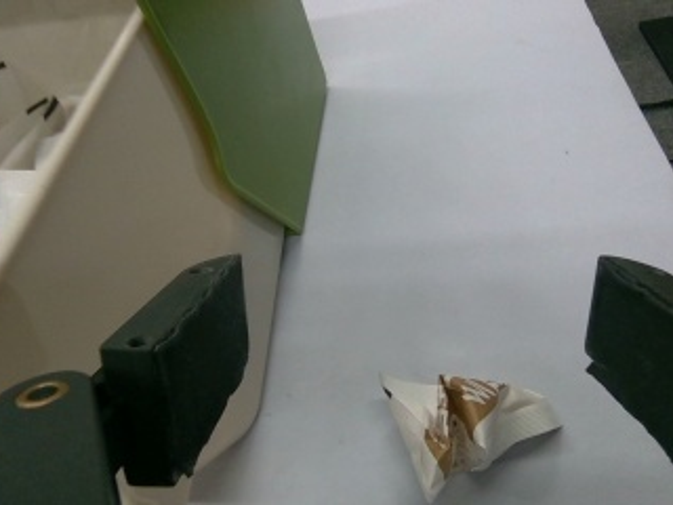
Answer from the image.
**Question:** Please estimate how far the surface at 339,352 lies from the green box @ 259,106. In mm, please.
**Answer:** 101 mm.

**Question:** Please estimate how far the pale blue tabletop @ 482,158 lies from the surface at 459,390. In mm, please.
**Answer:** 131 mm.

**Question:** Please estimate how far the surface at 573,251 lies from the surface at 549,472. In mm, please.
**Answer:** 85 mm.

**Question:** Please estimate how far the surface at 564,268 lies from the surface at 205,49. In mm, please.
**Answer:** 150 mm.

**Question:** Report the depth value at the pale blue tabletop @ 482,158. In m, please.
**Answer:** 0.22 m.

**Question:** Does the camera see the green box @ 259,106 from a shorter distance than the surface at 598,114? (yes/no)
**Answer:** Yes.

